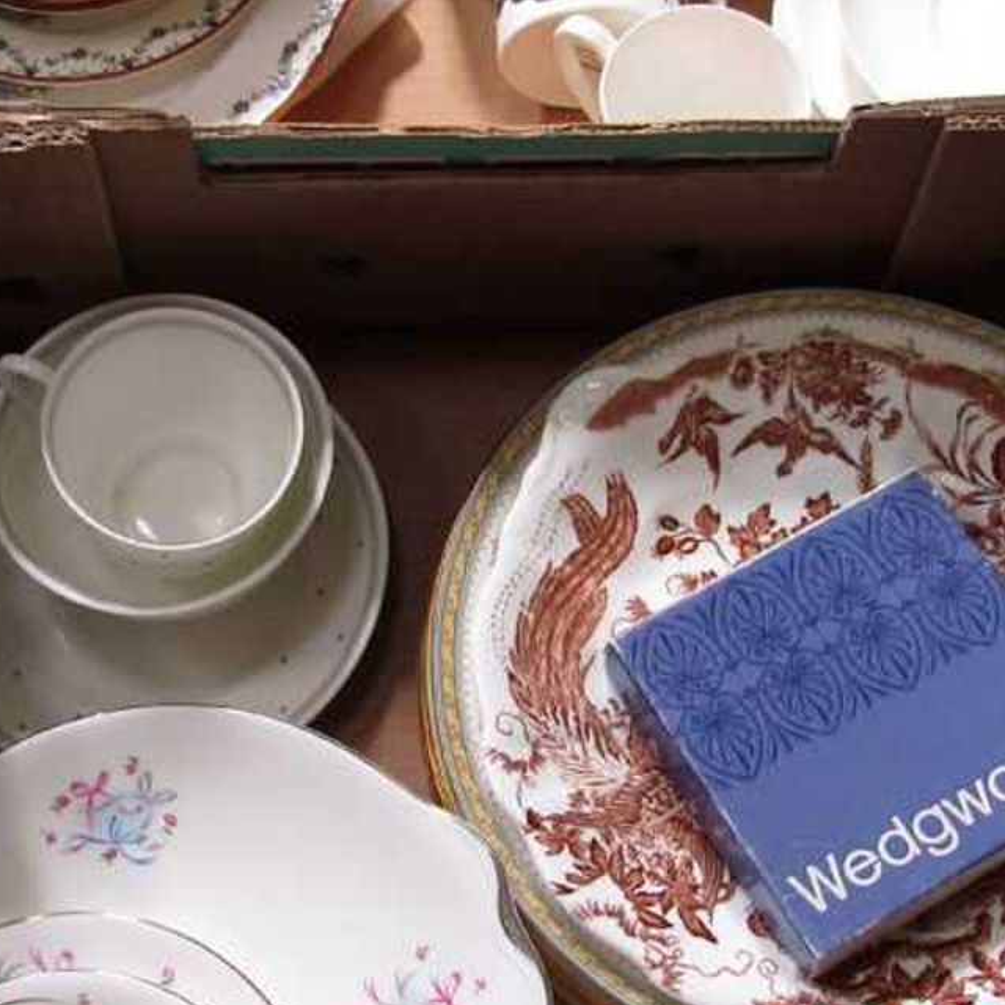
Along the camera's viewing axis, the teacup and saucer set at x=165, y=520 is 37.3 inches out.
The Euclidean distance from the teacup and saucer set at x=165, y=520 to the blue wedgwood box at x=864, y=716 measures 9.1 inches.
The floral patterned plate at x=734, y=490 is at a depth of 37.7 inches.
